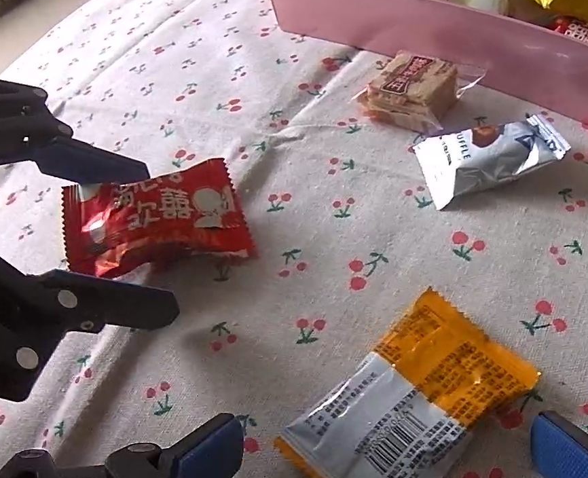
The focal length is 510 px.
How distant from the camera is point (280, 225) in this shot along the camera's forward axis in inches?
8.60

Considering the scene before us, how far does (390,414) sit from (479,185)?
10.8cm

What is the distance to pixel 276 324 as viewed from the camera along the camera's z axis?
0.611ft

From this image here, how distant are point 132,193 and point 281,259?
68mm

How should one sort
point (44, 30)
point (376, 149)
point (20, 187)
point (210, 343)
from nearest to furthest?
1. point (210, 343)
2. point (376, 149)
3. point (20, 187)
4. point (44, 30)

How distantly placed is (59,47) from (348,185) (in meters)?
0.381

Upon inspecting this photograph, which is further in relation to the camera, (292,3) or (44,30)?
(44,30)

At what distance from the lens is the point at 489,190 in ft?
0.669

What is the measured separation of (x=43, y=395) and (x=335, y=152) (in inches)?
6.75

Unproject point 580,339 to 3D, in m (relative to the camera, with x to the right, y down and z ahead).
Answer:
(0.099, 0.034, 0.153)

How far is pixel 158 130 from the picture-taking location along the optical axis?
0.285m

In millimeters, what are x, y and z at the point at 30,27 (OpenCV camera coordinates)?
(-1076, -849, 1700)

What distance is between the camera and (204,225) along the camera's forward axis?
0.667 feet

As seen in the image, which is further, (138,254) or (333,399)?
(138,254)

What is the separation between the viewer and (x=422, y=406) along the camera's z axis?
0.461 feet

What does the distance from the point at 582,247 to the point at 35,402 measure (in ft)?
0.769

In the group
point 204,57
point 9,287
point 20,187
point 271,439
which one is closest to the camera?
point 9,287

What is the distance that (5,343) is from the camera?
12.8 centimetres

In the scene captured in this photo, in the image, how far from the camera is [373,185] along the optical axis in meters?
0.221

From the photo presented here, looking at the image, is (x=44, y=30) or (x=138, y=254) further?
(x=44, y=30)

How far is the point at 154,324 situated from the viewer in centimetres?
18.4

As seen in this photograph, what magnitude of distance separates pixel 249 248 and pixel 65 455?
0.112 m

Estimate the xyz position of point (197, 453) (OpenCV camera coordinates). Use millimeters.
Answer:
(-22, 44, 100)
